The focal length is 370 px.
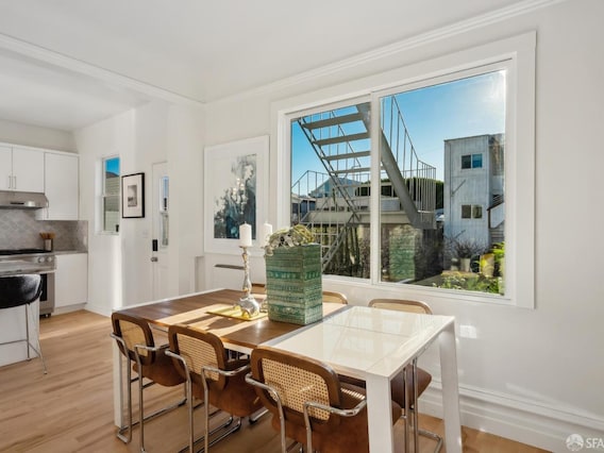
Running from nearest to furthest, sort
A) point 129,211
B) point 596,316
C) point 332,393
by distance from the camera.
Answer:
point 332,393
point 596,316
point 129,211

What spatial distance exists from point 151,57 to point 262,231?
197 centimetres

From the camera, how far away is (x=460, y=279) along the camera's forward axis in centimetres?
255

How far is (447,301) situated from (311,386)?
149 cm

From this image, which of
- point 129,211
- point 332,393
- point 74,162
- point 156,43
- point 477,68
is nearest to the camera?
point 332,393

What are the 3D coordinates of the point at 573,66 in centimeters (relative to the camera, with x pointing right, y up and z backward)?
(152, 89, -208)

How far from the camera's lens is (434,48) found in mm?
2554

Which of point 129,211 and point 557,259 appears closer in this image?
point 557,259

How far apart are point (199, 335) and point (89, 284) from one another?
185 inches

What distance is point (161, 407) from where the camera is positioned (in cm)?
261

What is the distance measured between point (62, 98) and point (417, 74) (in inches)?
164

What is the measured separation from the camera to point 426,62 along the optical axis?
2.56 meters

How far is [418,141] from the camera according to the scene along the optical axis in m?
2.74

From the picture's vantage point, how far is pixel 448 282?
259 centimetres

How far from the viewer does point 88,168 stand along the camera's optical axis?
5513 millimetres

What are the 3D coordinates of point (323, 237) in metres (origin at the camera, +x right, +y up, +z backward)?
(0.19, -0.10, -3.28)

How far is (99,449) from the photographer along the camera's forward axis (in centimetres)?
212

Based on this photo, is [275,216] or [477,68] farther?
[275,216]

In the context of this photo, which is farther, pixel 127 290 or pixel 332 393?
pixel 127 290

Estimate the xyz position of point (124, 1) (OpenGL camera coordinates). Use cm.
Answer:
(-132, 168, -274)

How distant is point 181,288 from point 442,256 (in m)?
2.64

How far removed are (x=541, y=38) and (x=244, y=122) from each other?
8.18ft

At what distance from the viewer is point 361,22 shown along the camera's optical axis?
9.31 feet
